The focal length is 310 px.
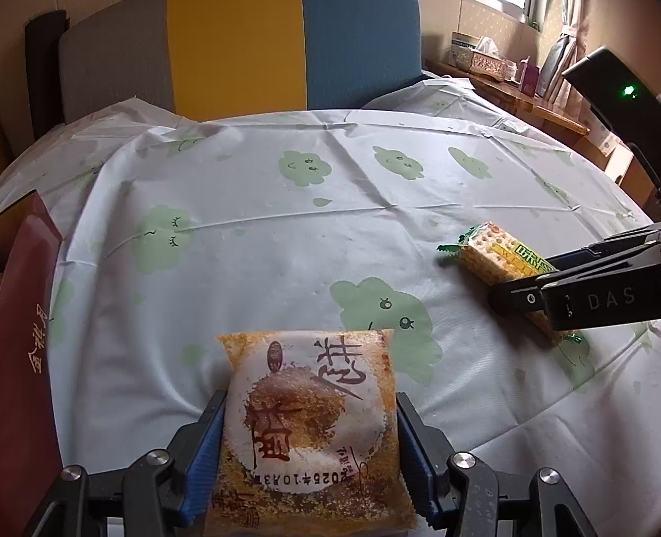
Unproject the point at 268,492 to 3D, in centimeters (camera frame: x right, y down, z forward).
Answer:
(-1.8, 6.8, 7.6)

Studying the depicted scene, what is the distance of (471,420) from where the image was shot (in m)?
0.115

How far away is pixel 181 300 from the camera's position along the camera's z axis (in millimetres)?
147

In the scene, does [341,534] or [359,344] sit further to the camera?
[359,344]

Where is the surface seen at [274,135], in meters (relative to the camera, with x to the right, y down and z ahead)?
(-0.056, -0.142, 0.304)

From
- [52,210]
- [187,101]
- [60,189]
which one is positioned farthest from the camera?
[187,101]

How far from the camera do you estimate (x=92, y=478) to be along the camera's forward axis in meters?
0.051

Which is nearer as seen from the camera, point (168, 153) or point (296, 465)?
point (296, 465)

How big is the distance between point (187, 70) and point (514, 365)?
0.944 meters

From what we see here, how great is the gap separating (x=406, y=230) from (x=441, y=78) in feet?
2.789

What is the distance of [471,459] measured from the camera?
67mm

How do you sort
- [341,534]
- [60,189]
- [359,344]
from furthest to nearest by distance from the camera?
[60,189], [359,344], [341,534]

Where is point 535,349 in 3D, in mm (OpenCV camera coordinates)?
(119, 41, 145)

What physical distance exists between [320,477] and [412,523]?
3.8cm

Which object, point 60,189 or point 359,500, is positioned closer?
point 359,500

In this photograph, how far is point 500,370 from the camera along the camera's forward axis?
0.135 metres

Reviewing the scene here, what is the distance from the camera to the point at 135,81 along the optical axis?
63.7cm

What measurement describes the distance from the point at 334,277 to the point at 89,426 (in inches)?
5.79

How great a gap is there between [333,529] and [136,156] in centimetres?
35.2

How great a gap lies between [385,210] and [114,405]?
0.208m

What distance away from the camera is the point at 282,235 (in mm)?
190

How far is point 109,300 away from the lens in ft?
0.472

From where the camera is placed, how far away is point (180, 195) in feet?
0.708
